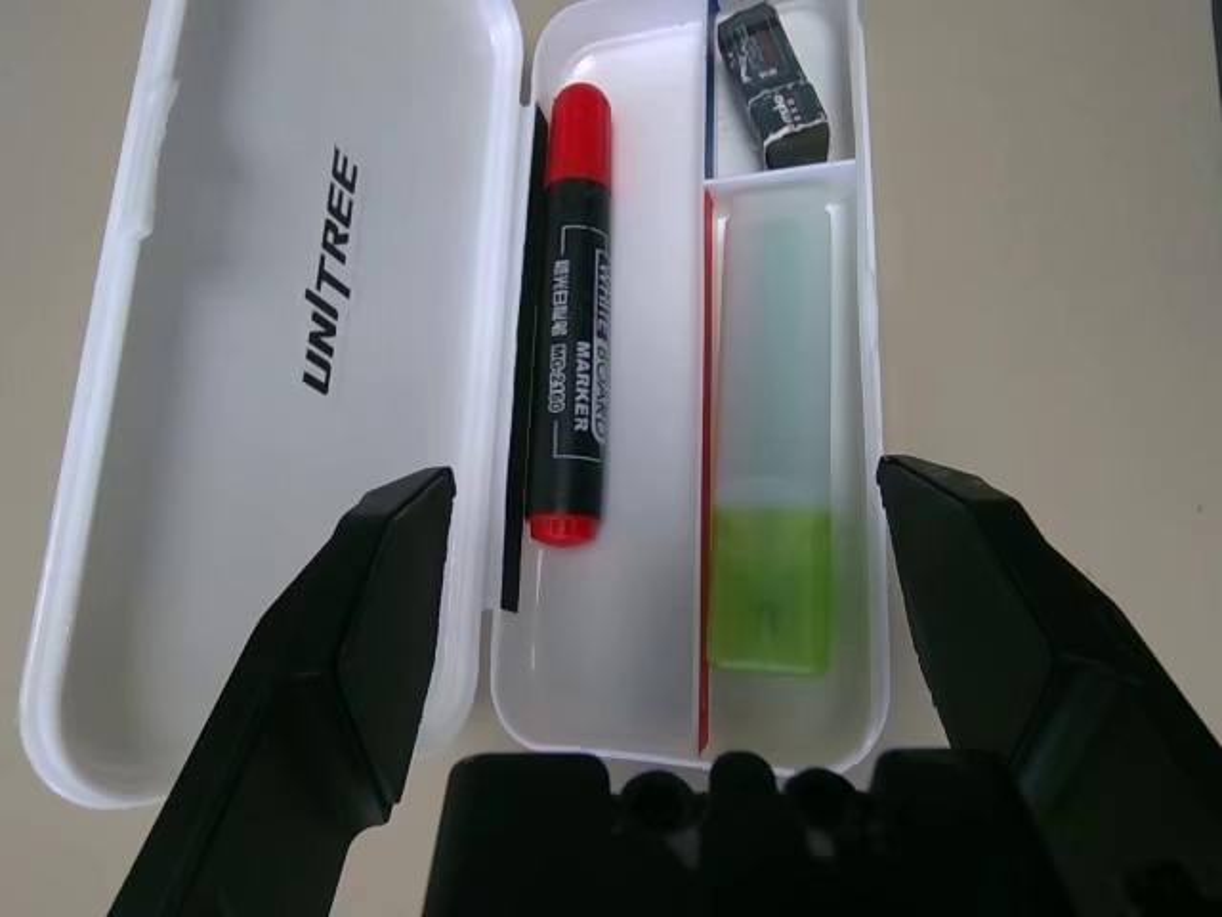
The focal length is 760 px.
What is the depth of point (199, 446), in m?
0.132
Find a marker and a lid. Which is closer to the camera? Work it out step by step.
Marker: at (575, 300), depth ≈ 18.7 cm
Lid: at (294, 339), depth ≈ 15.0 cm
Depths: 15.0 < 18.7
Closer: lid
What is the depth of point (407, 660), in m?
0.101
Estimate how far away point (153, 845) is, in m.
0.063
